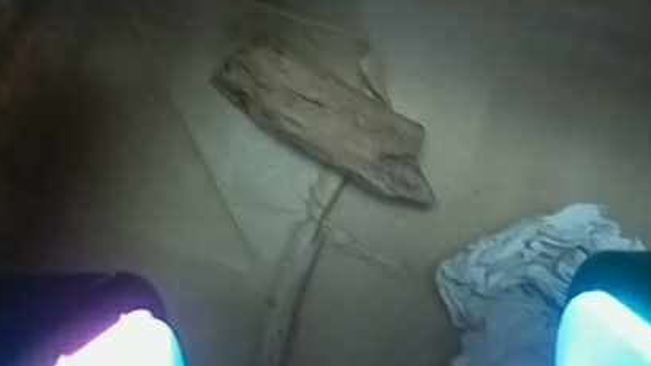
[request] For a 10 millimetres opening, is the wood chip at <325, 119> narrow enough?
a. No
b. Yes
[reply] a
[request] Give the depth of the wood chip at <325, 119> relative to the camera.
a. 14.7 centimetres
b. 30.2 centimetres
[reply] a
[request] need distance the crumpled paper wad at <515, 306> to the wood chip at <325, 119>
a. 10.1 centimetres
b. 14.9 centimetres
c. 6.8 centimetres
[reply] c
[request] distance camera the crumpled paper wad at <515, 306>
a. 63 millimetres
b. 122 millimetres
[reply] b
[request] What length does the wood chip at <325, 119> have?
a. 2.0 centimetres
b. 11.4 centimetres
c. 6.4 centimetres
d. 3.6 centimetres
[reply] c
